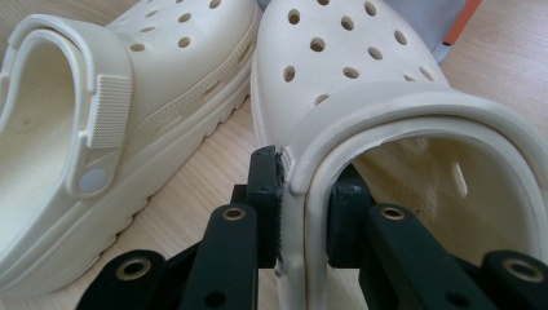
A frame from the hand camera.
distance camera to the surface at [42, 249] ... 14.9 centimeters
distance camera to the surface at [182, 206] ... 19.4 centimeters
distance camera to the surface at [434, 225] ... 13.2 centimeters
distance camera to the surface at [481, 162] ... 9.2 centimeters
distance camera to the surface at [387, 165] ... 15.9 centimeters
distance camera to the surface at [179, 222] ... 18.9 centimeters
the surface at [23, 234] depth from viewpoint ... 14.1 centimeters
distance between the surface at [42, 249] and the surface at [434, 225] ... 20.2 centimeters
